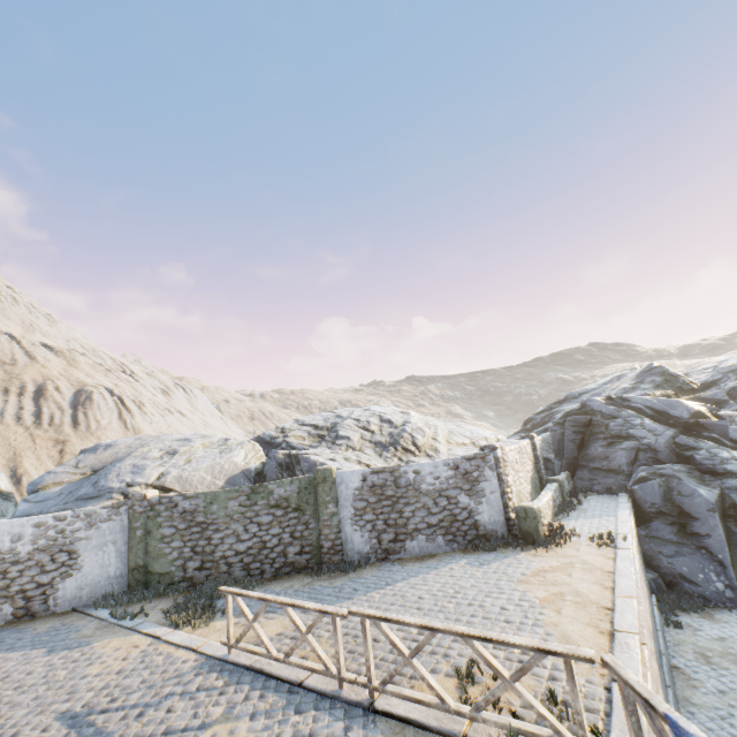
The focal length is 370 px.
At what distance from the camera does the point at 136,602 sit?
11.3 m

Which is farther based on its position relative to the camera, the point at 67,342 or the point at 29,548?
the point at 67,342

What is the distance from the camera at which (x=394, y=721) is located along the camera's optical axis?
5160 mm

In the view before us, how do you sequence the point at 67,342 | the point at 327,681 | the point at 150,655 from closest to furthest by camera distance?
the point at 327,681, the point at 150,655, the point at 67,342

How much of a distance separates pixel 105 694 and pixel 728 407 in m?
29.6

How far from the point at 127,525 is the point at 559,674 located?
12.9 meters

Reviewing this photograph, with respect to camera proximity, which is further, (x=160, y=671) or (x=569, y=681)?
(x=160, y=671)

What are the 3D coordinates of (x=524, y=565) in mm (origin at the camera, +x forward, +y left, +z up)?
(10094, -4274, -5410)

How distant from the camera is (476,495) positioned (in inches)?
494

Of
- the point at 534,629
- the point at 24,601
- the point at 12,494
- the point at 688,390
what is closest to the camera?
the point at 534,629

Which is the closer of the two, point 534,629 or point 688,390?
point 534,629

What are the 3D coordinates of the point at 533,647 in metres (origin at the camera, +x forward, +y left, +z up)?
(4.42, -1.98, -3.35)

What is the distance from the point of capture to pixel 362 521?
40.5ft

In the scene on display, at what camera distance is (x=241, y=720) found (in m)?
5.59

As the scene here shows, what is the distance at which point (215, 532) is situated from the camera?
40.2 ft

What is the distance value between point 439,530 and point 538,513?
322cm

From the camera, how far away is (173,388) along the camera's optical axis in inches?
2904

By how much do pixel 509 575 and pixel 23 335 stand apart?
62.9 metres

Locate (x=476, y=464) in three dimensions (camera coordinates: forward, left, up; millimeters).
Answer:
(12750, -3725, -3327)

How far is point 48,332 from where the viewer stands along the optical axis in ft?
192

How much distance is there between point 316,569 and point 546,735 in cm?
889

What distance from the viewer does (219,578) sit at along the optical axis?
469 inches

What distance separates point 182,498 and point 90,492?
185 inches
